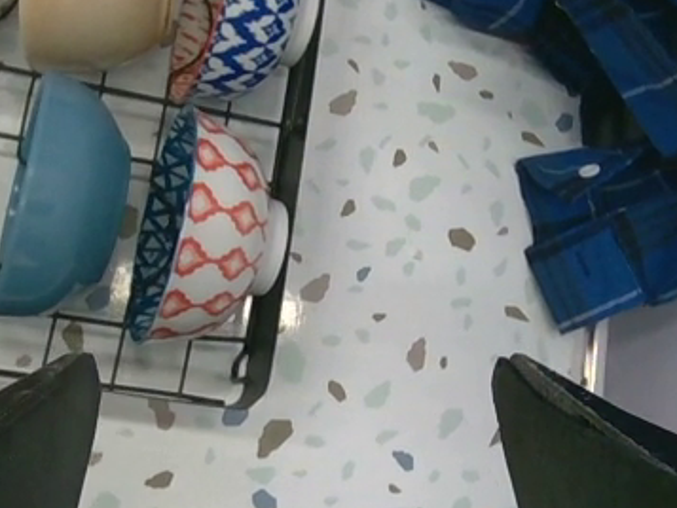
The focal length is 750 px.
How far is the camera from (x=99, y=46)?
348mm

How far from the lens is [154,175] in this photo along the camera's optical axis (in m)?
0.40

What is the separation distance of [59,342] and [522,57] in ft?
1.16

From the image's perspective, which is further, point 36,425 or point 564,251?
point 564,251

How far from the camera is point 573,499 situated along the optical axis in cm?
10.6

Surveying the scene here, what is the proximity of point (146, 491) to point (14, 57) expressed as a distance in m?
0.25

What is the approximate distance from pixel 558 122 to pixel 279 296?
0.857 feet

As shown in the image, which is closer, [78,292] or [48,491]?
[48,491]

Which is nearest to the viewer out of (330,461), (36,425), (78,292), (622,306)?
(36,425)

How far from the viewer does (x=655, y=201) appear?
0.48m

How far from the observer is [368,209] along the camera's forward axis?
464 mm

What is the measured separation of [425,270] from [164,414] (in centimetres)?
18.1

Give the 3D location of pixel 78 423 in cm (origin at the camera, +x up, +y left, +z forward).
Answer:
(-3.1, 4.7, 13.2)

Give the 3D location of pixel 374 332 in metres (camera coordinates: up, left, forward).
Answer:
(-0.048, -0.021, 0.451)

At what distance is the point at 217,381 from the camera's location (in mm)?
416

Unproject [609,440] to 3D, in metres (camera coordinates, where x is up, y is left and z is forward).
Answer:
(-0.024, -0.035, 0.096)

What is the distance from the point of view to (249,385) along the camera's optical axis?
0.38 m

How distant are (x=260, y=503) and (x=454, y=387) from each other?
0.448 feet

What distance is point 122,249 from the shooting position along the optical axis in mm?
413

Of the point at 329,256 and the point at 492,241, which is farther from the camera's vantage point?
the point at 492,241

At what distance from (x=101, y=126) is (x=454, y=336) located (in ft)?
0.83

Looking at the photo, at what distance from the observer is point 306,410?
0.43 meters

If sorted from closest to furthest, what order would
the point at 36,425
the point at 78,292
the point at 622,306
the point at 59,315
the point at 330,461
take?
the point at 36,425 < the point at 78,292 < the point at 59,315 < the point at 330,461 < the point at 622,306
